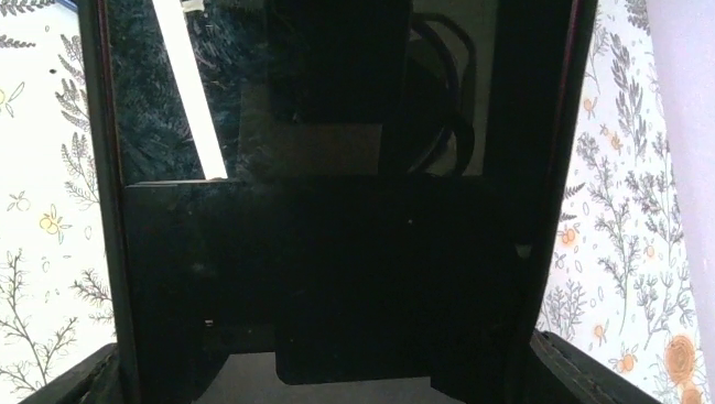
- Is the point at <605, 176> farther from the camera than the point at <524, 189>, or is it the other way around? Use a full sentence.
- Of the point at <605, 176> and the point at <524, 189>, the one farther from the camera is the point at <605, 176>.
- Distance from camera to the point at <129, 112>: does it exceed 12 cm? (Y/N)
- N
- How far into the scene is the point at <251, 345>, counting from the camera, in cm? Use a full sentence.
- From the viewpoint of this photo, the point at <251, 345> is 9.1 cm away.
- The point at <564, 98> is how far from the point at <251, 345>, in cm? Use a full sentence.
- From the point at <251, 345> to the point at <564, 98> it is 7.2 cm.
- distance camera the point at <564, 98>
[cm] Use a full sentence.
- The point at <564, 98> appears at a camera distance of 8.1 cm.
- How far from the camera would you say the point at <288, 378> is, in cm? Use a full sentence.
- The point at <288, 378> has a depth from the camera of 9.5 cm.
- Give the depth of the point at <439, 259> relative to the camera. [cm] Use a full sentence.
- The estimated depth of the point at <439, 259> from the camera is 9.2 cm.
